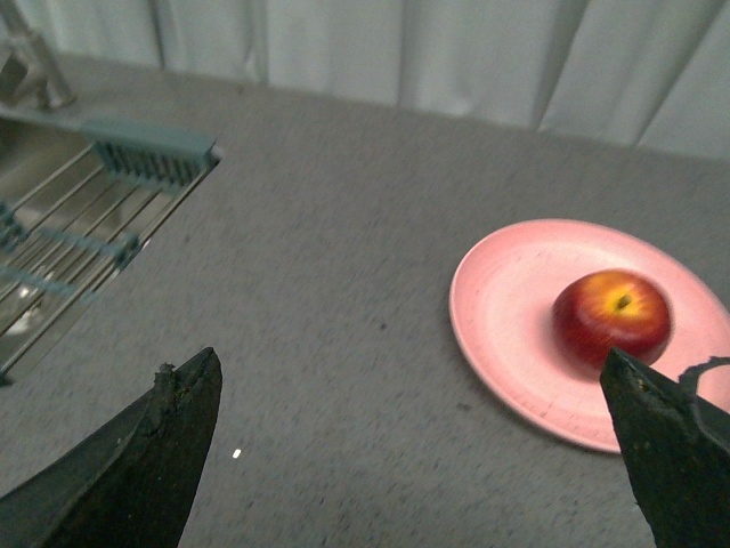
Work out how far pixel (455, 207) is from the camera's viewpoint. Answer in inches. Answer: I'd say 20.1 in.
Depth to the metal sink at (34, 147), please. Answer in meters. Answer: The metal sink at (34, 147) sits about 0.640 m away.
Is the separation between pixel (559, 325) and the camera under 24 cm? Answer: no
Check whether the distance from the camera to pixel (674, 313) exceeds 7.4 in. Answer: yes
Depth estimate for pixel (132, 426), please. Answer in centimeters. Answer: I'd say 7.3 cm.
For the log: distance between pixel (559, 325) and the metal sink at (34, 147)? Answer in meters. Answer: ~0.718 m
